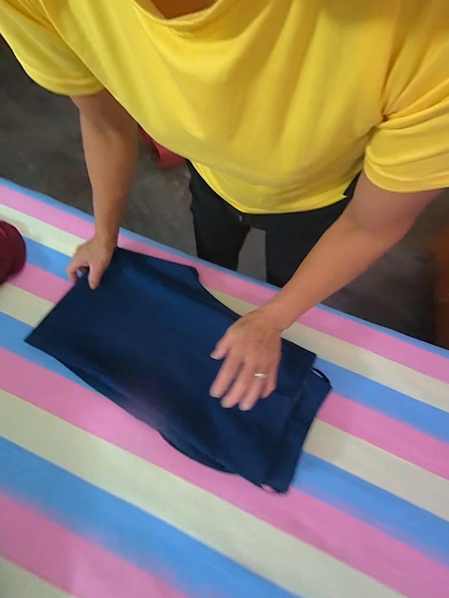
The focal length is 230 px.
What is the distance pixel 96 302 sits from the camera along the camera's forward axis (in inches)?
18.44

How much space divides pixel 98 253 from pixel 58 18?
1.096 ft

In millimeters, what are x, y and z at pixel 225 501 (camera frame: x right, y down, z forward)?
(2, 311, 360)

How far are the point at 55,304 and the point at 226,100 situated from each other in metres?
0.478

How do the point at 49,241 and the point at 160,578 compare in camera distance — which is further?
the point at 49,241

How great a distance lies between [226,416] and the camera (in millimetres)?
378

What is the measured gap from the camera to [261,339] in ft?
1.144

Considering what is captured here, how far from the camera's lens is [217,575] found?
322 mm

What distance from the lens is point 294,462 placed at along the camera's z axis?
34.6 cm

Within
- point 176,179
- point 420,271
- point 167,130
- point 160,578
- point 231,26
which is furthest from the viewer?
point 176,179

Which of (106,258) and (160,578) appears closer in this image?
(160,578)

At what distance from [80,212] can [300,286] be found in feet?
2.198

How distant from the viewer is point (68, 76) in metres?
0.233

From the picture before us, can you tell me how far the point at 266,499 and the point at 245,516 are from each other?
39 millimetres

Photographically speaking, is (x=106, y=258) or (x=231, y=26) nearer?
(x=231, y=26)

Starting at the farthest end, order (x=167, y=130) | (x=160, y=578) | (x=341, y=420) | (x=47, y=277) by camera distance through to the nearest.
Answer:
(x=47, y=277) > (x=341, y=420) > (x=160, y=578) > (x=167, y=130)

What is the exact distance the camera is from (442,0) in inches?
3.81

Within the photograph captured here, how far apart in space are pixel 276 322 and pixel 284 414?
0.155 meters

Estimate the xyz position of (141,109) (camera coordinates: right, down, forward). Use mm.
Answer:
(-77, -178, 220)

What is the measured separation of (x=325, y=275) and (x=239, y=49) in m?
0.248

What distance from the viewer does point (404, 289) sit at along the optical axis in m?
1.106

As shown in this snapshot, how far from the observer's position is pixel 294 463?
0.344 metres

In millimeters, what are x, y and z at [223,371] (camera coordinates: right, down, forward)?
(-2, 104, 336)
